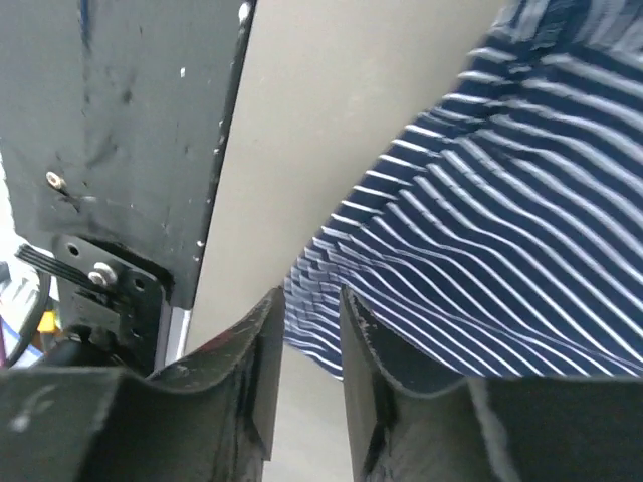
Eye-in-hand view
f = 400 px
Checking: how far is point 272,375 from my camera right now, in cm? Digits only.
11.1
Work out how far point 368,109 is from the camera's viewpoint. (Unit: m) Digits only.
0.133
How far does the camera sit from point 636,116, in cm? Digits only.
10.2
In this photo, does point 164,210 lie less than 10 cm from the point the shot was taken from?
nope
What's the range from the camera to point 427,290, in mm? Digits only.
157
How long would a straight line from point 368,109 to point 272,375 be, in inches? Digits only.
3.6
